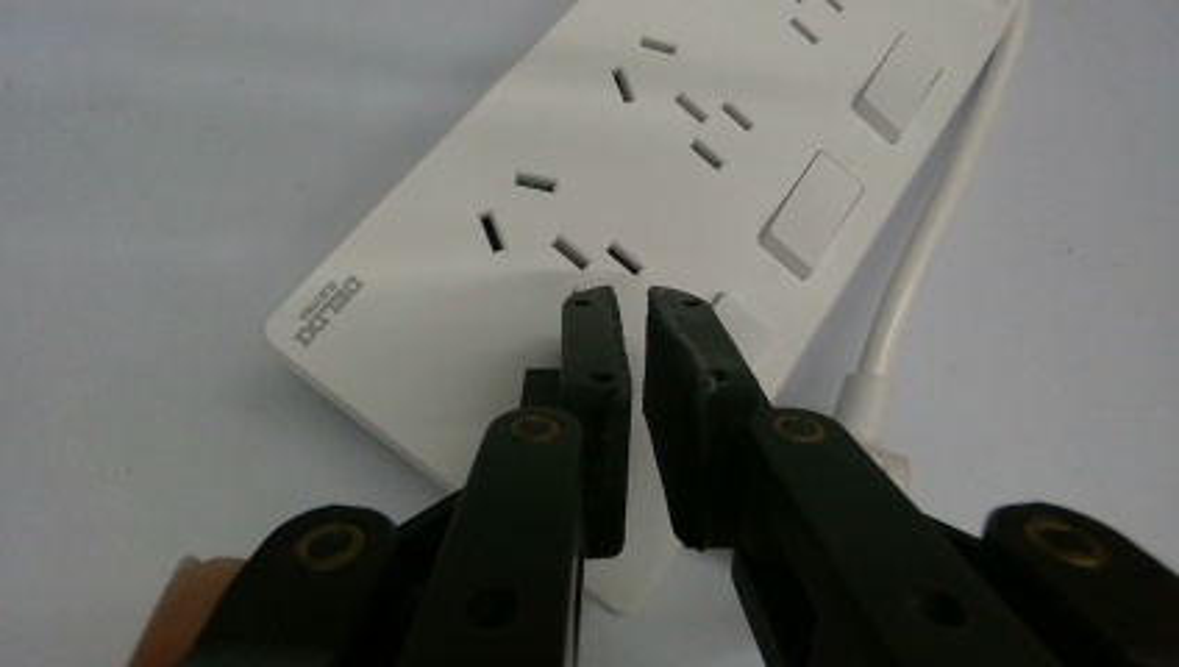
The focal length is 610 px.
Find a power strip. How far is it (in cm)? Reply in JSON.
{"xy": [693, 145], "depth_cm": 13.0}
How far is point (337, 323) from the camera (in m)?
0.11
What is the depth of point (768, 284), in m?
0.13
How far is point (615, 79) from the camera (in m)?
0.13
